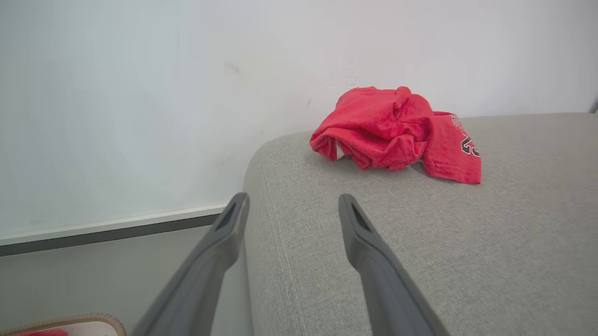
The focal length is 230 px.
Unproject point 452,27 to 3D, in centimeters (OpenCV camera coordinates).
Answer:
(38.0, -38.5, 52.8)

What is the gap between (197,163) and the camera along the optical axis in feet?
1.895

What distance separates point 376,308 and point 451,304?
153 mm

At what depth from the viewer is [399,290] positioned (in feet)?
0.200

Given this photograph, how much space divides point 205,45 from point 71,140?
0.357m

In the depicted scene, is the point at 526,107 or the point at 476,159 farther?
the point at 526,107

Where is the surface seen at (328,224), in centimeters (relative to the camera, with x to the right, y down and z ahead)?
(3.5, 4.2, 24.5)

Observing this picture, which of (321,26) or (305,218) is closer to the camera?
(305,218)

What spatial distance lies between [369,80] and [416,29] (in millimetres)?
151

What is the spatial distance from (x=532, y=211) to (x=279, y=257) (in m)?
0.279

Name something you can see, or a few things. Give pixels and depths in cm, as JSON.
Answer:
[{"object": "large grey fabric seat cushion", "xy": [467, 242], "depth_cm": 20.8}]

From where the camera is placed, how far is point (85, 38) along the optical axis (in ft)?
1.264

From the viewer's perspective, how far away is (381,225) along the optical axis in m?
0.233

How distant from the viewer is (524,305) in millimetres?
163

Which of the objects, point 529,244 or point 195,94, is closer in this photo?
point 529,244

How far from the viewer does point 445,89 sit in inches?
24.61

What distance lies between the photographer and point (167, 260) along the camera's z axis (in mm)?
603

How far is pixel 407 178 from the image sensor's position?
285 millimetres
